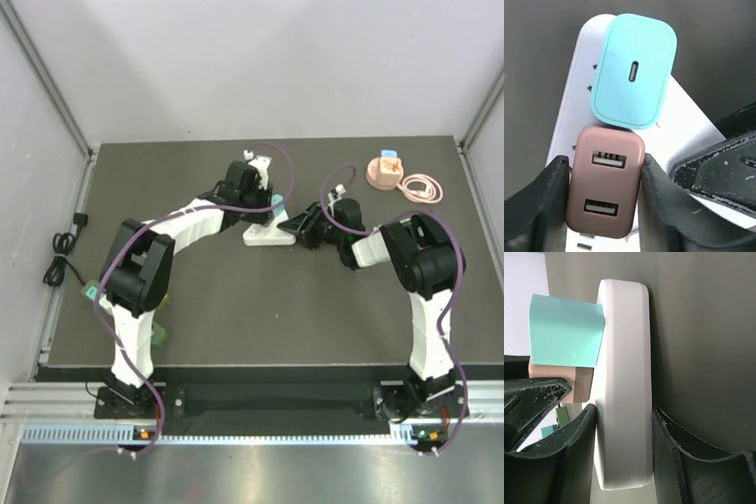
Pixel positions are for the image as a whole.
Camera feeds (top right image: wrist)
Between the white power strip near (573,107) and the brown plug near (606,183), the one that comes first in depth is the brown plug.
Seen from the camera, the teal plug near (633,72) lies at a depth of 124 millimetres.
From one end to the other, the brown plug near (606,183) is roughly 38 millimetres.
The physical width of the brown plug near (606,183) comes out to 24 millimetres.
